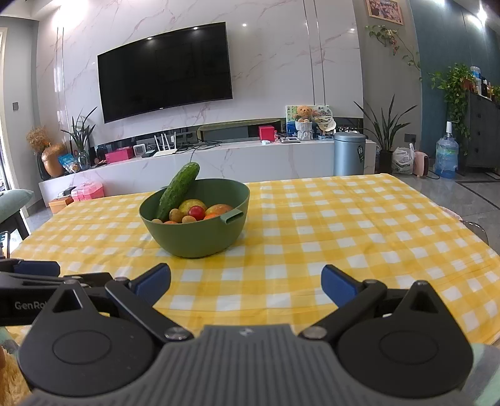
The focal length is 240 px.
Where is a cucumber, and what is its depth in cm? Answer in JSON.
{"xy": [178, 190], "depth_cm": 43.6}
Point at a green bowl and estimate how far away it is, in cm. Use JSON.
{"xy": [194, 240], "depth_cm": 33.9}
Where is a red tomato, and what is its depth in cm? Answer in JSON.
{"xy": [196, 212], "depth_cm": 39.8}
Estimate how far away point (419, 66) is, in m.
1.57
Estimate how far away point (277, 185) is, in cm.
65.6
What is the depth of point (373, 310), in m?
0.07
